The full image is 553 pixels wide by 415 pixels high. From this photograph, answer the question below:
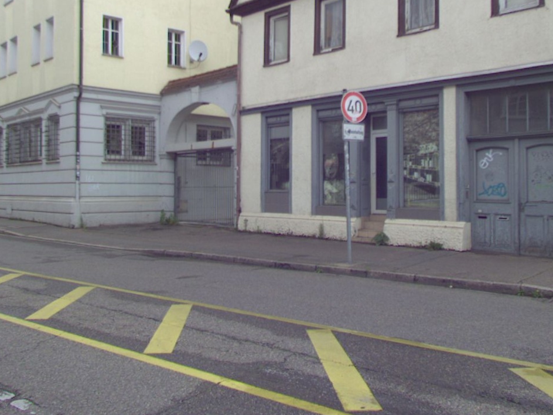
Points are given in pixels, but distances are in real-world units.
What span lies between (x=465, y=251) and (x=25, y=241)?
11.9 meters

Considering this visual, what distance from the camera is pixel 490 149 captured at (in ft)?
40.3

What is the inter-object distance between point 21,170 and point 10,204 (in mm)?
1536

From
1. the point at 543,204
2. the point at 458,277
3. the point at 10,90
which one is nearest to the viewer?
the point at 458,277

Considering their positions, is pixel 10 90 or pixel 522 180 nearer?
pixel 522 180

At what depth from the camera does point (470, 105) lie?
1242 centimetres

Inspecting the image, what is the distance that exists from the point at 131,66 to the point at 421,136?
1102 cm

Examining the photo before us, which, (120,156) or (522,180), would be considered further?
(120,156)

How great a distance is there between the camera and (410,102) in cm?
1341

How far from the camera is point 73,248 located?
48.0 ft

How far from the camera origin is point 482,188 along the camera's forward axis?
12.4m

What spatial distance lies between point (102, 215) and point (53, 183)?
2.22m

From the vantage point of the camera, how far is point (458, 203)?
1257 cm

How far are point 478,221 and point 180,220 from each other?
12.0 meters

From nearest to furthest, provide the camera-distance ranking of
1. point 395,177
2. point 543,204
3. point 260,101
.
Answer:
point 543,204
point 395,177
point 260,101

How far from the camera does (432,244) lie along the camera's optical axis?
12763mm

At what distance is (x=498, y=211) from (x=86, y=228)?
12.7 metres

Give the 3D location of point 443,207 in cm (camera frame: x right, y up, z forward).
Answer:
(364, 1, 1281)

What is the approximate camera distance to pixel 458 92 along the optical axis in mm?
12440

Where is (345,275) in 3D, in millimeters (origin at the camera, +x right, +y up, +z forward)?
(1238, -1166, 10556)

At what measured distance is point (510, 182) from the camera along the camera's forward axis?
470 inches

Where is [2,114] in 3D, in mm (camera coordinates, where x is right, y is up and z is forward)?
(-11220, 3711, 23616)

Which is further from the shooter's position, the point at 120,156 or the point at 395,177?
the point at 120,156
